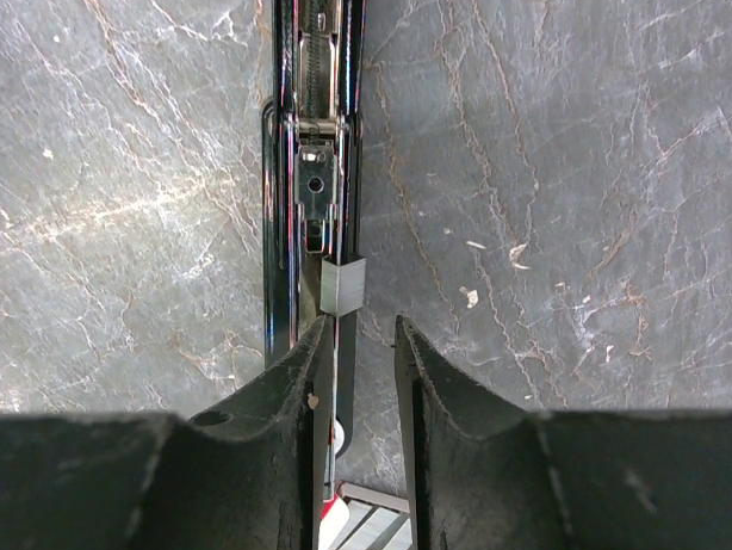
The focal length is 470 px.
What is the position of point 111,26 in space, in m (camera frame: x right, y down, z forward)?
(-0.073, -0.071, 0.133)

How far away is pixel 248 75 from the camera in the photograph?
0.143 metres

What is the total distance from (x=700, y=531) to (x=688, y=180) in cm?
19.0

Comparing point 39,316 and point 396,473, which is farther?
point 396,473

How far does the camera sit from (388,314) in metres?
0.186

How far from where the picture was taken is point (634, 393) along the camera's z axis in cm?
22.4

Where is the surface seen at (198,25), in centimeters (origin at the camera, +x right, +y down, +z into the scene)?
(-4.9, -7.3, 13.5)

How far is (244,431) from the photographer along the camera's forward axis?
2.64 inches

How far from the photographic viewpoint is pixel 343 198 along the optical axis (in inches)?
5.40

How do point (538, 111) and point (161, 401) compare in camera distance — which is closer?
point (538, 111)

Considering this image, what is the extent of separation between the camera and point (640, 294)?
0.199 meters

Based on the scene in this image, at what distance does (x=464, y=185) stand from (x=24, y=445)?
0.504ft

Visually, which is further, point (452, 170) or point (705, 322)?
point (705, 322)

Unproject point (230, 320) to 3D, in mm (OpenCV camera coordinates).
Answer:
(-51, 17, 178)

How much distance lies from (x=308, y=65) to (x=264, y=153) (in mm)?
33

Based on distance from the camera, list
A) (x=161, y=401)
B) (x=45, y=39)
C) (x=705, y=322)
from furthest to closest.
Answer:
(x=705, y=322) → (x=161, y=401) → (x=45, y=39)

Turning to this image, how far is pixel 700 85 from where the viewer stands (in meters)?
0.164

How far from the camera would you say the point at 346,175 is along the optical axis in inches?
5.29

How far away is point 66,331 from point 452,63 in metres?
0.165

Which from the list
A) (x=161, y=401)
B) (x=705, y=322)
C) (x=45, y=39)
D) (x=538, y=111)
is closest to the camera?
(x=45, y=39)

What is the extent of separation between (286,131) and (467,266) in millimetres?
90

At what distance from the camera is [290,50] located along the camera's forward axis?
122 mm

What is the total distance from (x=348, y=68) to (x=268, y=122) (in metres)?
0.028
